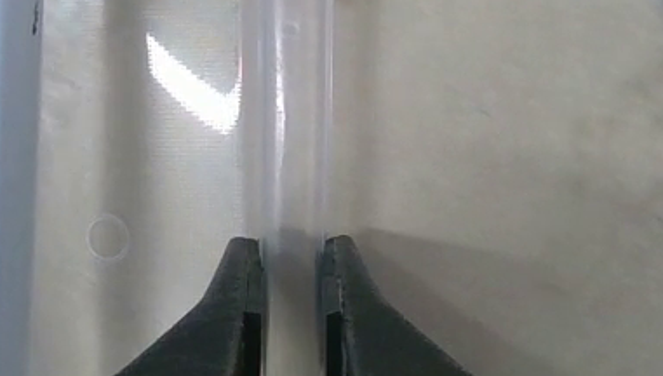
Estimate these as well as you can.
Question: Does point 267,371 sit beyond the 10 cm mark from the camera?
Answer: Nope.

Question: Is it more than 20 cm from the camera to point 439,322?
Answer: Nope.

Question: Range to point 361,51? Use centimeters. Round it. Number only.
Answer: 15

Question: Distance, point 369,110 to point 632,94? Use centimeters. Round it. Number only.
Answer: 5

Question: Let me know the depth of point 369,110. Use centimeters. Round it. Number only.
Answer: 15

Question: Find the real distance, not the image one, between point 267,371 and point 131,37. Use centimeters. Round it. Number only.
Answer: 9

